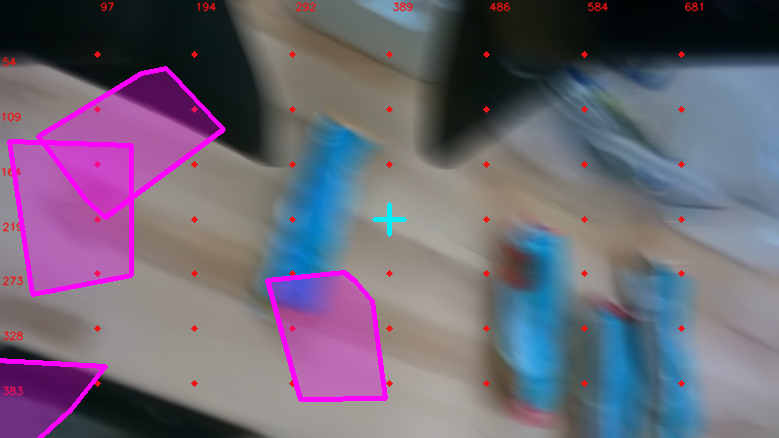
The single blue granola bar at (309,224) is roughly 32mm across.
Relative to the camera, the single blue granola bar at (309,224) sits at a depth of 233mm.
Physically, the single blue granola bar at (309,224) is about 132mm in length.
